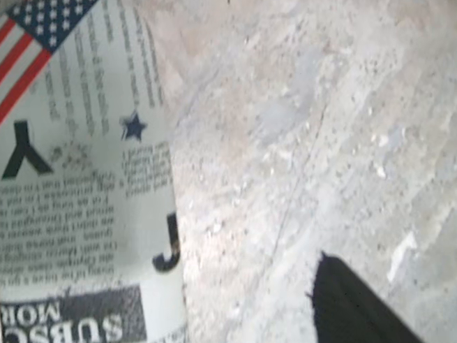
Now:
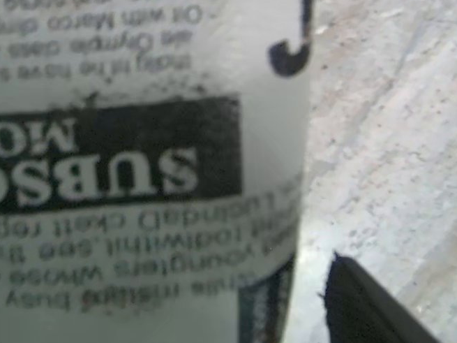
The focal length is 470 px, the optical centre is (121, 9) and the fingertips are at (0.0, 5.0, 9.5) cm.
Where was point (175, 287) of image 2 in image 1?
out of view
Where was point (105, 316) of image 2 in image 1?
out of view
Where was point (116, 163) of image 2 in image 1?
[81, 325]
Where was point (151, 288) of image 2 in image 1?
out of view
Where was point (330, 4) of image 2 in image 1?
[219, 212]
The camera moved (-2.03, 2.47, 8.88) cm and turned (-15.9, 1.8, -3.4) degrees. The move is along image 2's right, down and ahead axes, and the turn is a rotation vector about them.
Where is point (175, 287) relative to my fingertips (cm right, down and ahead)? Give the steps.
Match in image 1: out of view, so can't triangulate
Depth ≈ 7.6 cm
Right of the camera ≈ 0.9 cm
Down from the camera ≈ 4.2 cm
From the fingertips = (right, down, depth) − fingertips = (0.9, 4.2, 7.6) − (0.0, 5.0, 9.5) = (0.9, -0.8, -1.9) cm
Is that point where the fingertips would close? maybe
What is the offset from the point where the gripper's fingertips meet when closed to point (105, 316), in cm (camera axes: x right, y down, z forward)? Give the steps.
Match in image 1: out of view, so can't triangulate
Depth ≈ 7.6 cm
Right of the camera ≈ -0.3 cm
Down from the camera ≈ 4.7 cm
From the fingertips = (right, down, depth) − fingertips = (-0.3, 4.7, 7.6) − (0.0, 5.0, 9.5) = (-0.3, -0.3, -1.9) cm
Is that point where the fingertips would close? maybe
